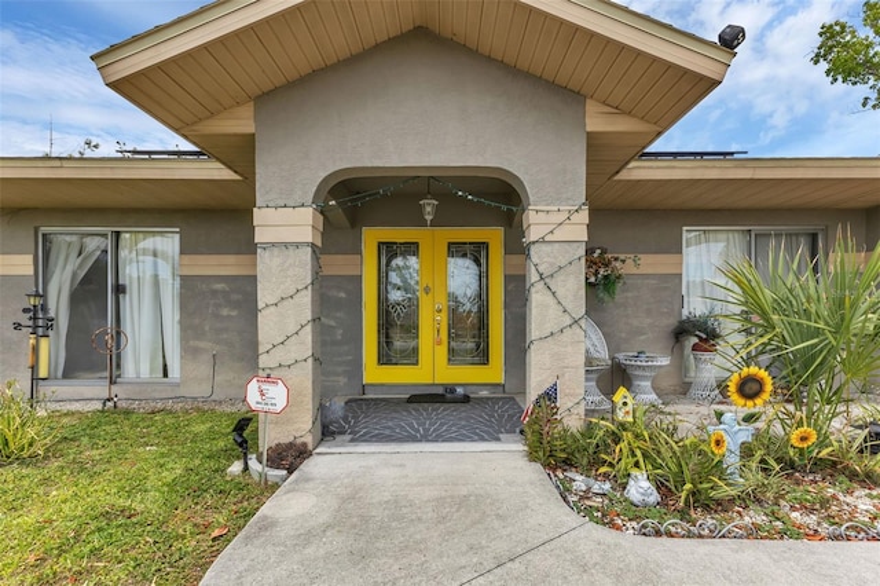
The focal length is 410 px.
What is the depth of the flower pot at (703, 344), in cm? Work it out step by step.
Endpoints: (692, 344), (716, 345)
Physical span ≈ 32.8 cm
Span in pixels = √((716 − 692)² + (345 − 344)²) = 24 px
Depth = focal length × physical span ÷ span in pixels = 410 × 32.8 ÷ 24 = 560.3 cm
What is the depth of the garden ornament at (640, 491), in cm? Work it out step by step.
Endpoints: (623, 495), (660, 495)
Physical span ≈ 24.0 cm
Span in pixels = 660 − 623 = 37 px
Depth = focal length × physical span ÷ span in pixels = 410 × 24.0 ÷ 37 = 265.9 cm
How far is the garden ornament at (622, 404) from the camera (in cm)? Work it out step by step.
Endpoints: (622, 386), (622, 422)
Physical span ≈ 28.7 cm
Span in pixels = 422 − 386 = 36 px
Depth = focal length × physical span ÷ span in pixels = 410 × 28.7 ÷ 36 = 326.9 cm
